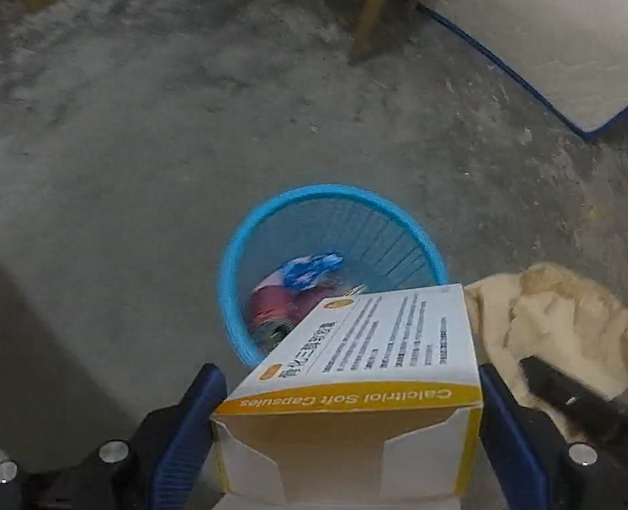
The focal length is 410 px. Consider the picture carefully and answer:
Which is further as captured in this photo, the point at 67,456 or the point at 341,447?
the point at 67,456

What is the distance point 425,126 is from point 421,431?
2.903ft

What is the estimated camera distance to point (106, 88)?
752 millimetres

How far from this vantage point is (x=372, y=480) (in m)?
0.094

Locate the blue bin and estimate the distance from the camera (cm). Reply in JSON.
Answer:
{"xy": [329, 221], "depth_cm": 52.9}

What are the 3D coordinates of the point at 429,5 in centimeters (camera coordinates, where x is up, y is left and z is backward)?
(77.3, -33.9, -105.1)

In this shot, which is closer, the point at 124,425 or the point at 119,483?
the point at 119,483

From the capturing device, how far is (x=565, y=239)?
0.841 metres

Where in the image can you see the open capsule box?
(368, 354)

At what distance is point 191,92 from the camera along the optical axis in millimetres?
784

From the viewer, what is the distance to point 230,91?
804mm

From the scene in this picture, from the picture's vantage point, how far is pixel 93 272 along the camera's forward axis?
0.605 m

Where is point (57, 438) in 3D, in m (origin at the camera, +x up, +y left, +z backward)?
(-0.273, 0.399, -0.490)

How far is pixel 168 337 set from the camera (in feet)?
1.943

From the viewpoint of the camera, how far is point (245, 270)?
18.52 inches

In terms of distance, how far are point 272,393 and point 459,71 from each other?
1.120 m

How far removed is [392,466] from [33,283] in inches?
27.16

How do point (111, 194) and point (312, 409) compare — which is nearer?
point (312, 409)

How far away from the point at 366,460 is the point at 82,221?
69.3cm
